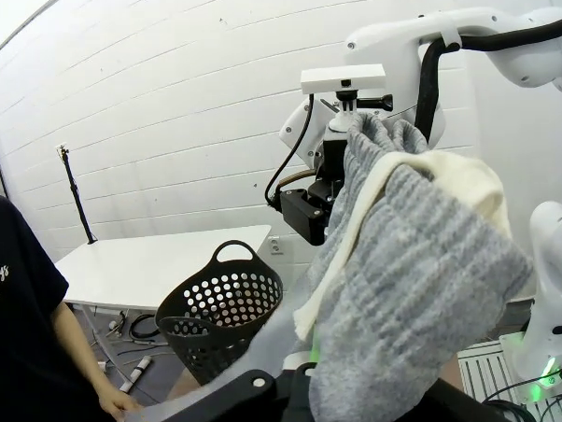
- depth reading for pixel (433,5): 1.32 m.
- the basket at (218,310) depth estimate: 0.70 m.
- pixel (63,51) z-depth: 1.76 m.
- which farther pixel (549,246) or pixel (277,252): Pixel (277,252).
